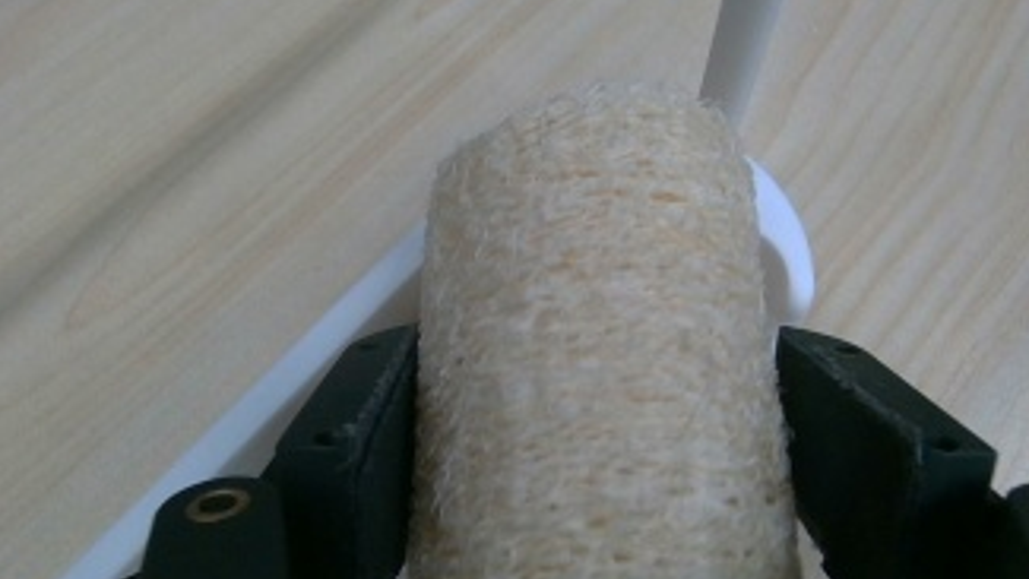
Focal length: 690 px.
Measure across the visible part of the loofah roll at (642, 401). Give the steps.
Real size ≈ 4.0 cm
Endpoints: (419, 401), (777, 401)
Size in the image = 777 - 419 = 358 px
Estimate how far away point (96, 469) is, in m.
0.123
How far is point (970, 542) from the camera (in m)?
0.068
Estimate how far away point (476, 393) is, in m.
0.072
